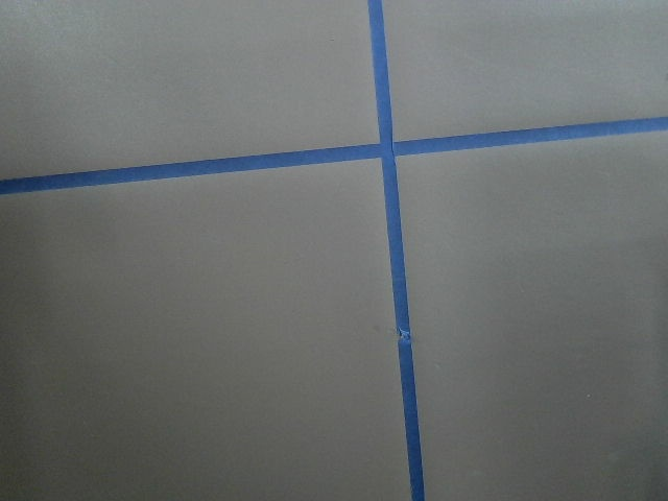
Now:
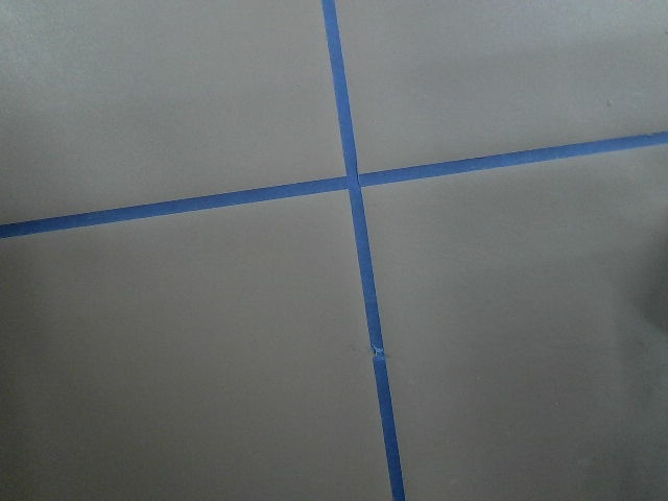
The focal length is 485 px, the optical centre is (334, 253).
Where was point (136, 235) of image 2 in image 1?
[148, 197]
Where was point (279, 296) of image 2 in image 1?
[300, 271]
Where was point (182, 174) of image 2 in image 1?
[200, 133]
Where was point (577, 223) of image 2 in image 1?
[625, 207]
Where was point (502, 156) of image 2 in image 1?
[550, 129]
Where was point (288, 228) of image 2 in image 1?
[314, 197]
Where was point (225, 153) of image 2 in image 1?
[249, 112]
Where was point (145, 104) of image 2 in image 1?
[162, 53]
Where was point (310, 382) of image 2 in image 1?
[330, 363]
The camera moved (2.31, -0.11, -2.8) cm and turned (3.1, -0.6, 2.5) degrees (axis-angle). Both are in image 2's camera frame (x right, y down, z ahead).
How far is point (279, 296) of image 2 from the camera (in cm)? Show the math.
Same point in image 1: (300, 271)
Lens distortion: small
With the camera's turn undone = (300, 271) rotated by (-3.1, 0.6, -2.5) degrees = (306, 299)
Parallax in x = 306 - 279 = 27 px
Pixels from centre = 306 - 334 = -28 px
Depth = (focal length × move right - pixels from centre × move ahead) / parallax = (485 × 2.31 - (-28) × (-2.8)) / 27 = (1120.35 - 78.4) / 27 = 1041.95 / 27 = 38.6 cm
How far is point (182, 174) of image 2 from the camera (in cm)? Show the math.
Same point in image 1: (200, 133)
Lens distortion: small
With the camera's turn undone = (200, 133) rotated by (-3.1, 0.6, -2.5) degrees = (202, 167)
Parallax in x = 202 - 182 = 20 px
Pixels from centre = 202 - 334 = -132 px
Depth = (focal length × move right - pixels from centre × move ahead) / parallax = (485 × 2.31 - (-132) × (-2.8)) / 20 = (1120.35 - 369.6) / 20 = 750.75 / 20 = 37.5 cm
